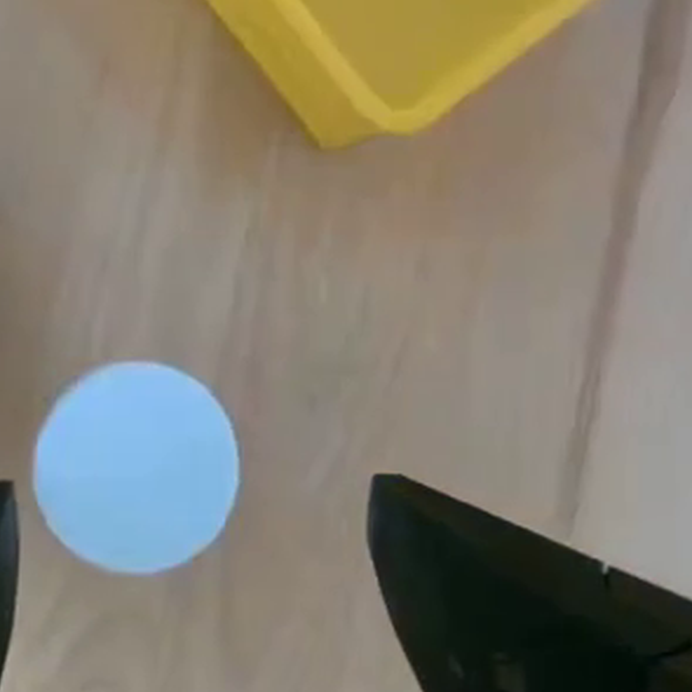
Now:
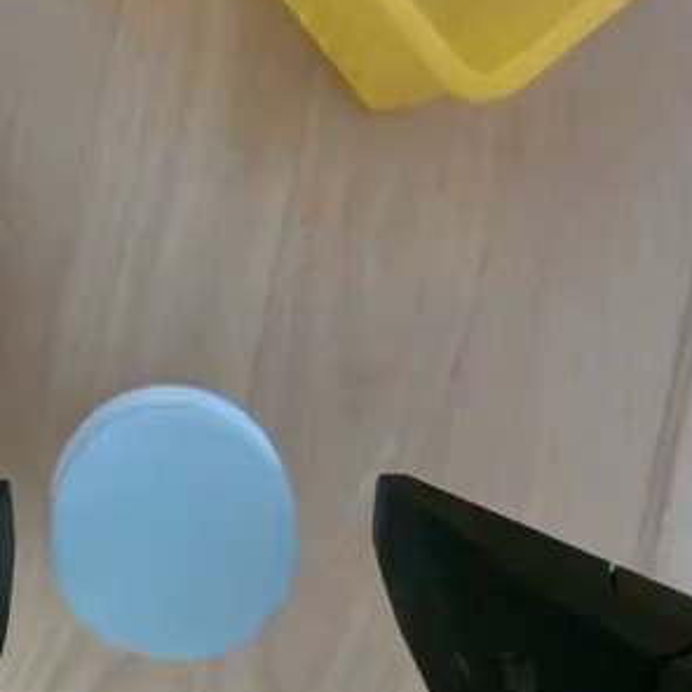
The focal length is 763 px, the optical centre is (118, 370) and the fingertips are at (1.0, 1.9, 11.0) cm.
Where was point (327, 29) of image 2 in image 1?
[281, 75]
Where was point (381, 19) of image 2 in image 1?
[316, 65]
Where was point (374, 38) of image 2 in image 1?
[314, 81]
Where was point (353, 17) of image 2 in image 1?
[297, 64]
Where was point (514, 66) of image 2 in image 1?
[428, 103]
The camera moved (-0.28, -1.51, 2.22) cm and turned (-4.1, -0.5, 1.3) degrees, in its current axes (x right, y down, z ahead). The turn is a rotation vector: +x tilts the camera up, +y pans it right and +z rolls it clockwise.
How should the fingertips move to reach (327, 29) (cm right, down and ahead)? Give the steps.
Match in image 1: (281, 75)
Lens distortion: small
With the camera's turn undone = (281, 75) rotated by (4.1, 0.5, -1.3) degrees = (286, 6)
Shift in x = 286 - 327 = -41 px
Pixels from centre = 286 - 118 = 168 px
Depth = (focal length * move right - pixels from centre * move ahead) / shift = (763 * (-0.28) - 168 * 2.22) / (-41) = (-213.64 - 372.96) / (-41) = -586.6 / (-41) = 14.3 cm
Right of the camera = (x - centre x) * depth / focal length = (327 - 118) * 14.3 / 763 = 3.9 cm
Down from the camera = (y - centre y) * depth / focal length = (29 - 370) * 14.3 / 763 = -6.4 cm
Offset = (right, down, depth) - fingertips = (3.9, -6.4, 14.3) - (1.0, 1.9, 11.0) = (2.9, -8.3, 3.3) cm
Is that point where the fingertips would close? no
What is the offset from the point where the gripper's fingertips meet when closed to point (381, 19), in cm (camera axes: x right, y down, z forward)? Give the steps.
Match in image 1: (316, 65)
Lens distortion: small
With the camera's turn undone = (316, 65) rotated by (4.1, 0.5, -1.3) degrees = (322, -6)
Shift in x = 322 - 381 = -59 px
Pixels from centre = 322 - 118 = 204 px
Depth = (focal length * move right - pixels from centre * move ahead) / shift = (763 * (-0.28) - 204 * 2.22) / (-59) = (-213.64 - 452.88) / (-59) = -666.52 / (-59) = 11.3 cm
Right of the camera = (x - centre x) * depth / focal length = (381 - 118) * 11.3 / 763 = 3.9 cm
Down from the camera = (y - centre y) * depth / focal length = (19 - 370) * 11.3 / 763 = -5.2 cm
Offset = (right, down, depth) - fingertips = (3.9, -5.2, 11.3) - (1.0, 1.9, 11.0) = (2.9, -7.1, 0.3) cm
Is that point where the fingertips would close? no
